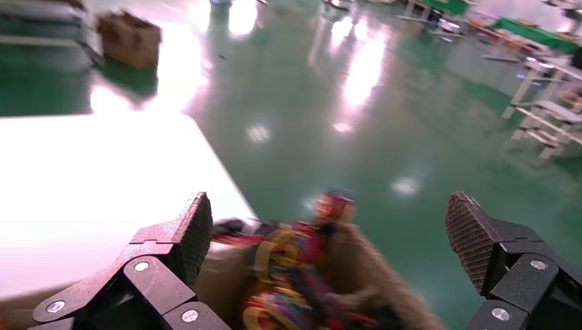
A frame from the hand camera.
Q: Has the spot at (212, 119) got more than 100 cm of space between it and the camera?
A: Yes
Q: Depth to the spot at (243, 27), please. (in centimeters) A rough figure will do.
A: It's about 443 cm away.
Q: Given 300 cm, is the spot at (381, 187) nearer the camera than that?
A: Yes
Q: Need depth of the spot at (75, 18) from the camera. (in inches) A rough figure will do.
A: About 130 in.
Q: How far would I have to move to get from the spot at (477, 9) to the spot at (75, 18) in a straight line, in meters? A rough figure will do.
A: About 6.81 m, straight-line.
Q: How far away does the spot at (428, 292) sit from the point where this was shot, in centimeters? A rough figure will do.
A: I'd say 170 cm.
